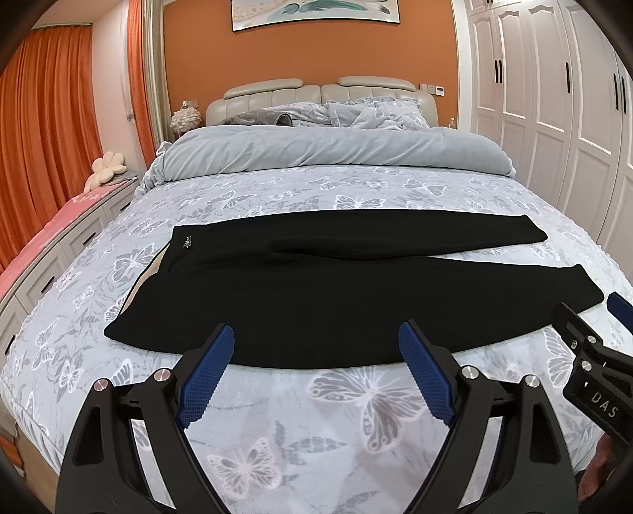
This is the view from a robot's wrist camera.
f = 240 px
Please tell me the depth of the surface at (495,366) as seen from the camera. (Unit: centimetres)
approximately 21.4 cm
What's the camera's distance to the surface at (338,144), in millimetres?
approximately 897 mm
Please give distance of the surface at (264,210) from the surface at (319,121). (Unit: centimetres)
approximately 94.9 cm
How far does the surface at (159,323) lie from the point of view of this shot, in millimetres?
approximately 294 mm
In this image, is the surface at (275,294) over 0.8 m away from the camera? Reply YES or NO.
NO
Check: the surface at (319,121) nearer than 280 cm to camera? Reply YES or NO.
YES
